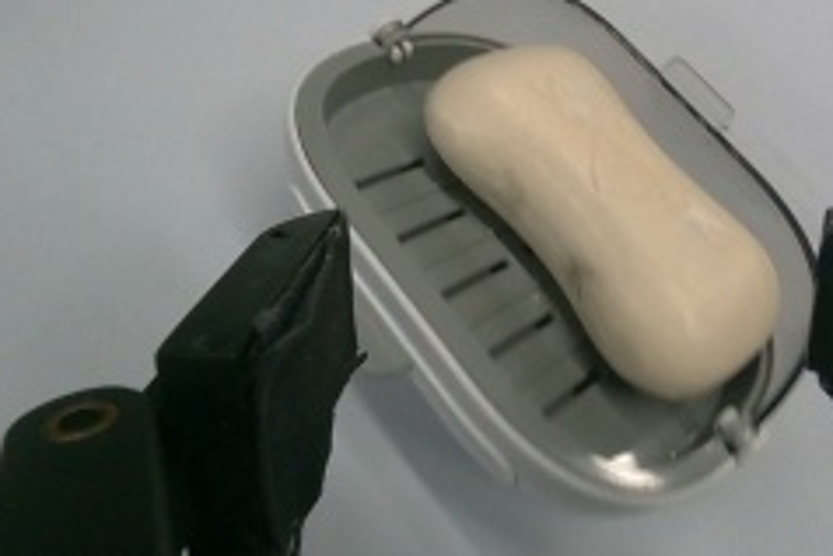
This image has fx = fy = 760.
Q: How long does the soap at [659, 264] measure from end to end?
A: I make the soap at [659, 264] about 3.7 inches.
Q: how wide is the soap at [659, 264], more than 2 inches? (Y/N)
A: N
Q: Estimate how far from the lens the soap at [659, 264] is.
A: 6.3 inches from the camera.
